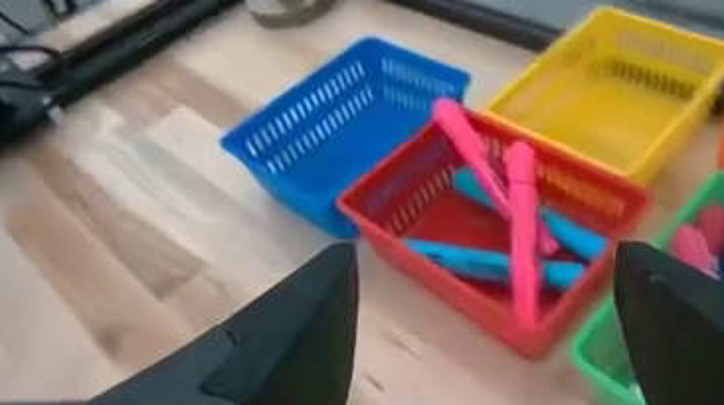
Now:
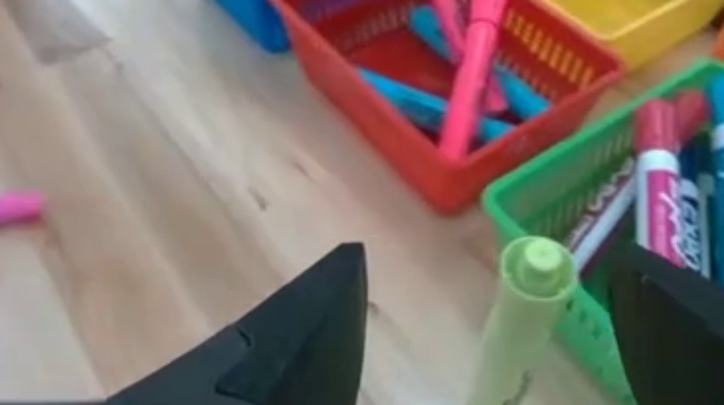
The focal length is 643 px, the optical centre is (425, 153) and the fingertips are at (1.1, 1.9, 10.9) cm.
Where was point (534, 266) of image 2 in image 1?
out of view
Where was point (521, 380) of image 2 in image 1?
out of view
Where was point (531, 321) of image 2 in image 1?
out of view
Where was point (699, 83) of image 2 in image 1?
[717, 196]
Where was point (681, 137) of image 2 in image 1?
[715, 252]
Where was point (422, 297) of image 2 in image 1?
out of view
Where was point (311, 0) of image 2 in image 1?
[369, 197]
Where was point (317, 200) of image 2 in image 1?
[422, 371]
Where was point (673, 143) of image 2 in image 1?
[711, 261]
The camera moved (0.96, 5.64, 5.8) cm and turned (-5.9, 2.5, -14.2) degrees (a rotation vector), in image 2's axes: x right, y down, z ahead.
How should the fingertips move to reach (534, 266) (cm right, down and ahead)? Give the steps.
Same point in image 1: out of view, so can't triangulate
Estimated depth ≈ 15.0 cm
Right of the camera = (x − centre x) × depth ÷ focal length = (534 − 425) × 15.0 ÷ 643 = 2.5 cm
Down from the camera = (y − centre y) × depth ÷ focal length = (266 − 153) × 15.0 ÷ 643 = 2.6 cm
From the fingertips = (right, down, depth) − fingertips = (2.5, 2.6, 15.0) − (1.1, 1.9, 10.9) = (1.4, 0.7, 4.1) cm
If I closed now, would that point be between the fingertips? no
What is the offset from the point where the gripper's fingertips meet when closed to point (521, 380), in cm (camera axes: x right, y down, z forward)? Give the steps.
Same point in image 1: out of view, so can't triangulate
Estimated depth ≈ 18.4 cm
Right of the camera = (x − centre x) × depth ÷ focal length = (521 − 425) × 18.4 ÷ 643 = 2.7 cm
Down from the camera = (y − centre y) × depth ÷ focal length = (380 − 153) × 18.4 ÷ 643 = 6.5 cm
From the fingertips = (right, down, depth) − fingertips = (2.7, 6.5, 18.4) − (1.1, 1.9, 10.9) = (1.6, 4.6, 7.5) cm
If I closed now, would that point be between the fingertips? no
